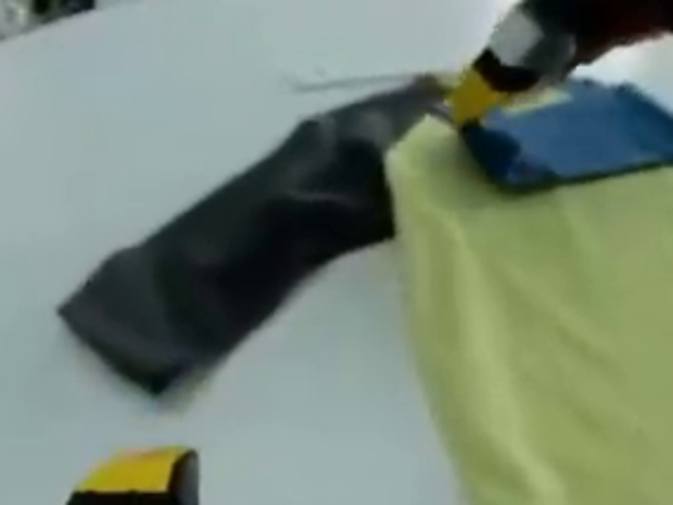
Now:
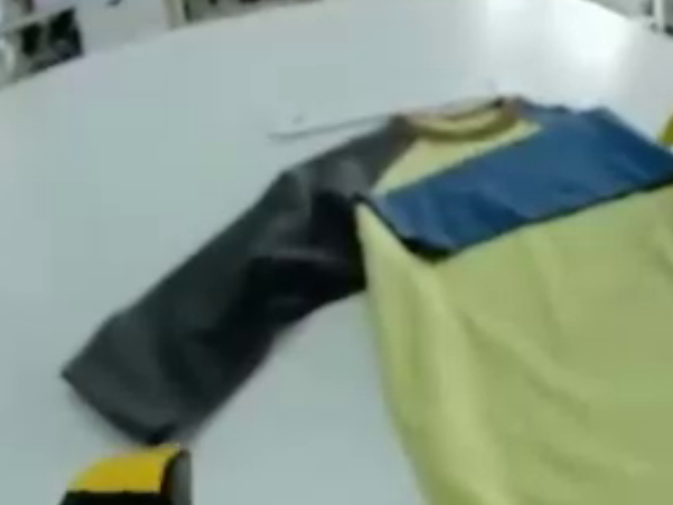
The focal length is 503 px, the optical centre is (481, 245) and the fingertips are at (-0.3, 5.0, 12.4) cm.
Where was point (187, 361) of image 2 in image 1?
[196, 301]
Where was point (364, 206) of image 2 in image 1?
[393, 154]
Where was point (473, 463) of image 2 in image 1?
[503, 417]
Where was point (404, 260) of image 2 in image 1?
[434, 208]
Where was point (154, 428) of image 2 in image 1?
[159, 370]
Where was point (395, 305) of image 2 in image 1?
[424, 251]
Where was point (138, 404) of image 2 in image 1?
[141, 344]
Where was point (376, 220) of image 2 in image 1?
[405, 169]
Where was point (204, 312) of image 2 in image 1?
[217, 252]
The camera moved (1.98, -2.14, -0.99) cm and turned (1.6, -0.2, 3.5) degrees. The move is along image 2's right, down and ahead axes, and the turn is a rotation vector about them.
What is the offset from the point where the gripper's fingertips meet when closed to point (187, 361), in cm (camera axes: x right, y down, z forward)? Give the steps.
Match in image 1: (196, 301)
Lens distortion: too large to triangulate
Estimated depth ≈ 24.8 cm
Right of the camera ≈ -17.0 cm
Down from the camera ≈ 6.7 cm
From the fingertips = (right, down, depth) - fingertips = (-17.0, 6.7, 24.8) - (-0.3, 5.0, 12.4) = (-16.7, 1.7, 12.4) cm
Is that point where the fingertips would close? no
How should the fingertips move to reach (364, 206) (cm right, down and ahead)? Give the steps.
Match in image 1: (393, 154)
Lens distortion: small
With the camera's turn undone = (393, 154) rotated by (-1.6, 0.2, -3.5) degrees = (390, 174)
Disparity in y = 174 - 206 = -32 px
Pixels from centre = 174 - 245 = -71 px
Depth = (focal length * move down - pixels from centre * move ahead) / disparity = (503 * (-2.14) - (-71) * (-0.99)) / (-32) = (-1076.42 - 70.29) / (-32) = -1146.71 / (-32) = 35.8 cm
Right of the camera = (x - centre x) * depth / focal length = (364 - 481) * 35.8 / 503 = -8.3 cm
Down from the camera = (y - centre y) * depth / focal length = (206 - 245) * 35.8 / 503 = -2.8 cm
From the fingertips = (right, down, depth) - fingertips = (-8.3, -2.8, 35.8) - (-0.3, 5.0, 12.4) = (-8.0, -7.8, 23.4) cm
Is that point where the fingertips would close? no
